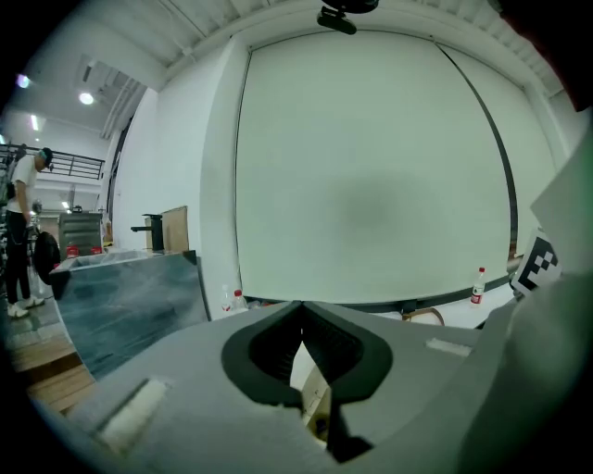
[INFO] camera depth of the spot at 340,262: 60.3 cm
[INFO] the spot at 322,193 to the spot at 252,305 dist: 72.9 cm
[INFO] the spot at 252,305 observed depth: 74.8 cm
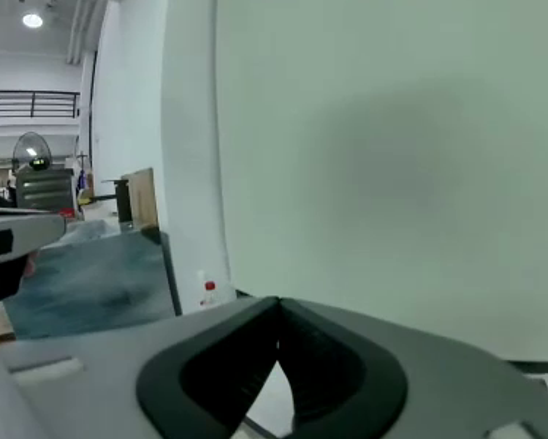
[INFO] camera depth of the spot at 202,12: 63.5 cm
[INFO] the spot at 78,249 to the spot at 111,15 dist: 256.3 cm
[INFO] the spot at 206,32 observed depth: 67.1 cm
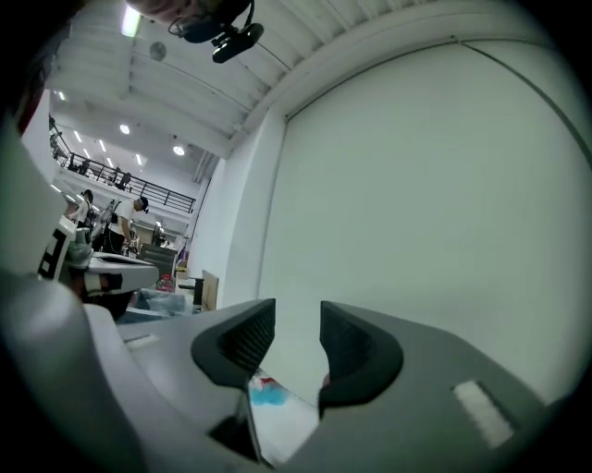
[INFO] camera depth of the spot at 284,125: 117.5 cm
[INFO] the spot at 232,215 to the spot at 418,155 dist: 97.1 cm
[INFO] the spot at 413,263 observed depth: 31.9 cm
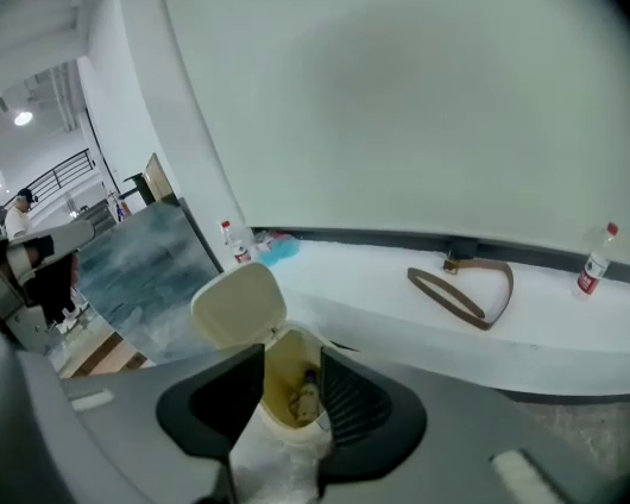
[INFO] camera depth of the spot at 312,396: 50.6 cm
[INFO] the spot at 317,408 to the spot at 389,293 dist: 43.6 cm
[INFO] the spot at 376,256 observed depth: 63.0 cm
